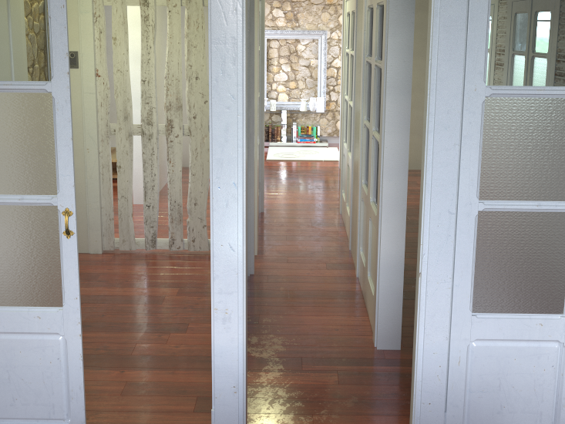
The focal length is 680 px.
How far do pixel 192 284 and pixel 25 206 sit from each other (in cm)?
246

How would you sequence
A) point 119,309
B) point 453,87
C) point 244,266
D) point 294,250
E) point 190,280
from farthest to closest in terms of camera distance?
point 294,250, point 190,280, point 119,309, point 244,266, point 453,87

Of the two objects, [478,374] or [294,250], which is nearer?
[478,374]

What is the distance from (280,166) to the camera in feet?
30.1

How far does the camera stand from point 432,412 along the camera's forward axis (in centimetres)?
278

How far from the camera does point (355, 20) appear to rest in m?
5.28

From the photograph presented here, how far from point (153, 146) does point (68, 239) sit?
287cm

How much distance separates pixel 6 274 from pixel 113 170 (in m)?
5.93

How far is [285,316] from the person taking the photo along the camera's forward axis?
4458mm

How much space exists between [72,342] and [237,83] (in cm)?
121

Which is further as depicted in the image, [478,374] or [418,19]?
[418,19]

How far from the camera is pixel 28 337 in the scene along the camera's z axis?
9.02 ft

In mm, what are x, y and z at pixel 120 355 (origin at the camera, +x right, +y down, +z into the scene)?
(-912, 801, 3930)

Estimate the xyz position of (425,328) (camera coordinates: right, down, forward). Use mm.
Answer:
(554, 446, 2689)

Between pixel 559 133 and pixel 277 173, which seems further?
pixel 277 173

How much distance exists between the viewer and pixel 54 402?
111 inches

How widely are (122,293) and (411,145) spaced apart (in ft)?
17.1

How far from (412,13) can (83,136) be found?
9.69 feet

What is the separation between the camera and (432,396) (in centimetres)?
276

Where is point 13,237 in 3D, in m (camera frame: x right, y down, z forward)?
(-1.04, 0.10, 2.64)

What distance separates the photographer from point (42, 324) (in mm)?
2719

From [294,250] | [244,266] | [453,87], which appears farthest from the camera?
[294,250]

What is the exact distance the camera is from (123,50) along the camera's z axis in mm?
5227
